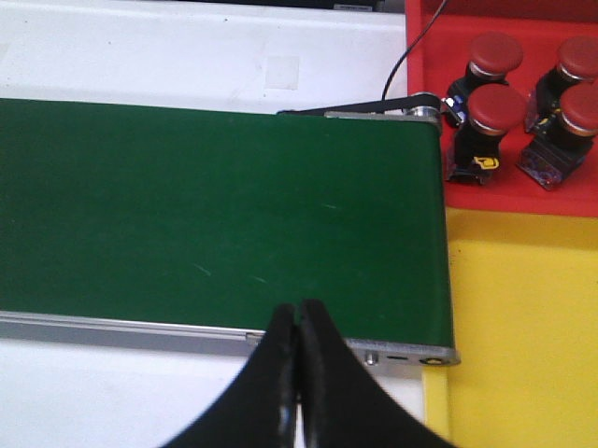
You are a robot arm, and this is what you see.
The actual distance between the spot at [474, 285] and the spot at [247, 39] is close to 30.4 centimetres.
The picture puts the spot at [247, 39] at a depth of 44.6 centimetres.
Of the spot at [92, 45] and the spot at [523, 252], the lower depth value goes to the spot at [523, 252].
